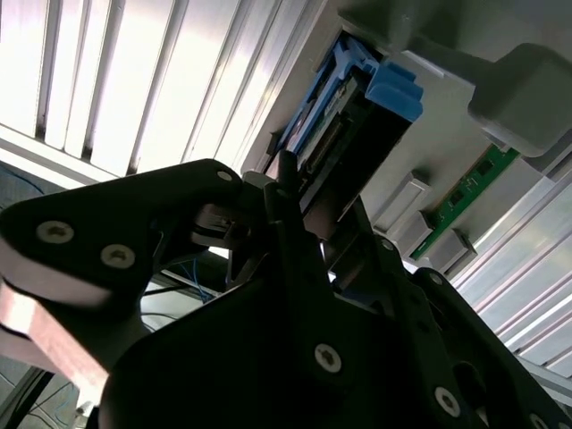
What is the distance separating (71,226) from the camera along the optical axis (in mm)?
72

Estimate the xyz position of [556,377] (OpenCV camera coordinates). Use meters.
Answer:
(0.306, 0.186, 0.396)

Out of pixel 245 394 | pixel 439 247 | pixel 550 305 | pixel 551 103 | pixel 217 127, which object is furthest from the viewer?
pixel 550 305

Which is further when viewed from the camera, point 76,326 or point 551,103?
point 551,103

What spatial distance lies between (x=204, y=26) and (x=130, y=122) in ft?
0.324

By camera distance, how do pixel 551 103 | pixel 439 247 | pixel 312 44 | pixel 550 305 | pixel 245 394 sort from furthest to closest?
pixel 550 305 → pixel 439 247 → pixel 312 44 → pixel 551 103 → pixel 245 394

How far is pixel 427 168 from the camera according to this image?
0.273 metres

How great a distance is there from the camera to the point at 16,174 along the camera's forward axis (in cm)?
129.5

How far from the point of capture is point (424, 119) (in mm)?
254

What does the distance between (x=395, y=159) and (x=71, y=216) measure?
0.786ft

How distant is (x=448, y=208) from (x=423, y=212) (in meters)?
0.022

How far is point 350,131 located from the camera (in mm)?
115

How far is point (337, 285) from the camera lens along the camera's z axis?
5.04 inches

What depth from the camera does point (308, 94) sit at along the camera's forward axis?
0.244m

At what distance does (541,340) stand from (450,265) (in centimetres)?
17.6

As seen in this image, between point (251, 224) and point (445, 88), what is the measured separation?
19.9 centimetres

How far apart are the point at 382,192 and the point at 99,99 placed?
23.6 cm

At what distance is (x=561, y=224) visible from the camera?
0.297m

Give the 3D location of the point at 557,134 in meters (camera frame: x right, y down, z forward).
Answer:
(0.092, -0.026, 0.118)

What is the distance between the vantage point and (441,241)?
0.306m

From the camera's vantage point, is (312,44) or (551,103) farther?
(312,44)

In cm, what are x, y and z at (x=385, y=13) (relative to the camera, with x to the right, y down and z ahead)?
(6.4, -12.7, 22.3)

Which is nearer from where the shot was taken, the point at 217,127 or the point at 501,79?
the point at 501,79
